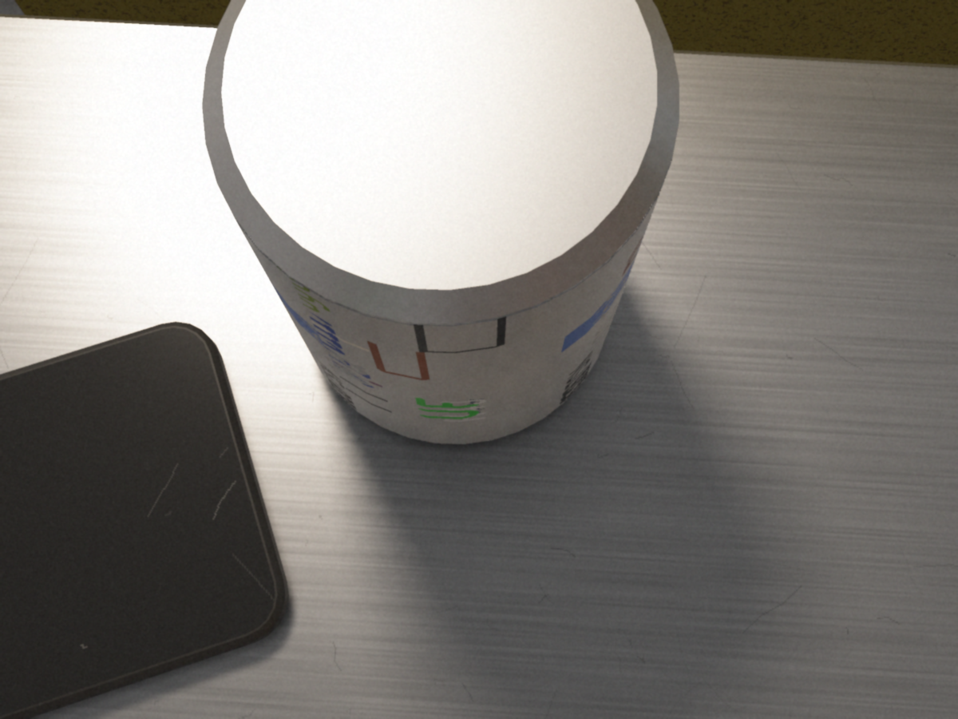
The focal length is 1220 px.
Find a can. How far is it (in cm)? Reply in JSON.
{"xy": [445, 190], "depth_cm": 18.0}
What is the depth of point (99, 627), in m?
0.265
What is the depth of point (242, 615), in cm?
26.5
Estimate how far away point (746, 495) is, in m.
0.279
